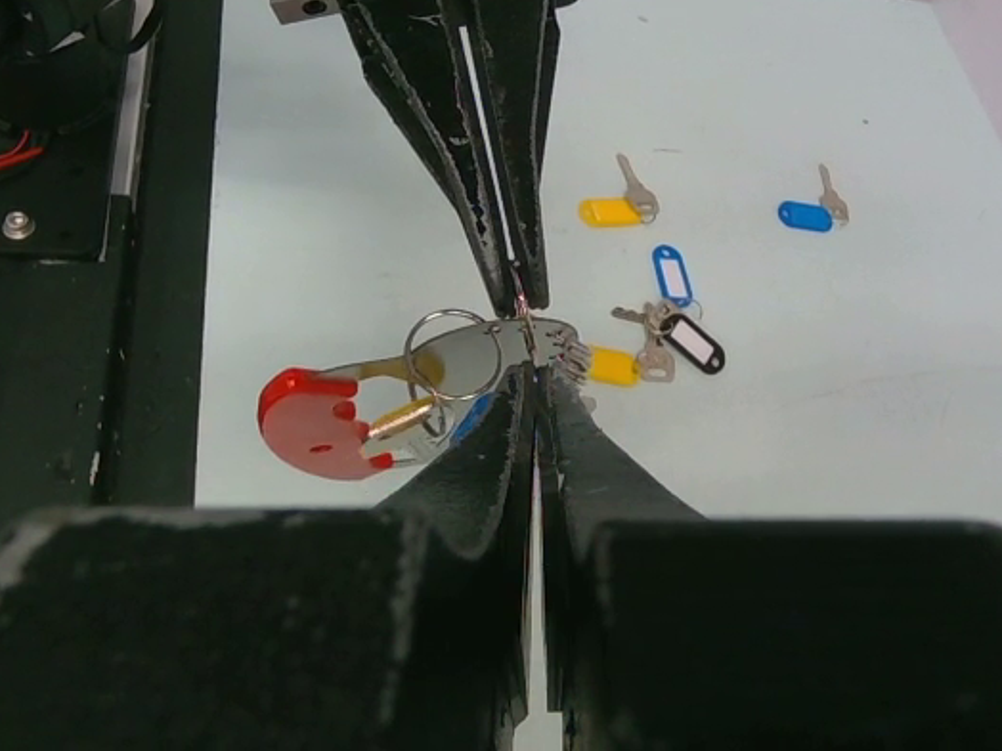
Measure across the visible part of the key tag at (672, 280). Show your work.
Actual span ≈ 4.6 cm
Endpoints: (662, 244), (681, 307)
Apparent span = √((681 - 662)² + (307 - 244)²) = 66 px
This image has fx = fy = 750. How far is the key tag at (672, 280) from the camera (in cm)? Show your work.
Depth = focal length · actual span / apparent span = 750 · 4.6 / 66 = 52.3 cm
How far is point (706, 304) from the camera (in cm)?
50.2
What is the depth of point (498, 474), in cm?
9.0
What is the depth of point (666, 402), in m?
0.457
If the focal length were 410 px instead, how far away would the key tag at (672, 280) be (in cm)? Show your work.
Depth = focal length · actual span / apparent span = 410 · 4.6 / 66 = 28.6 cm
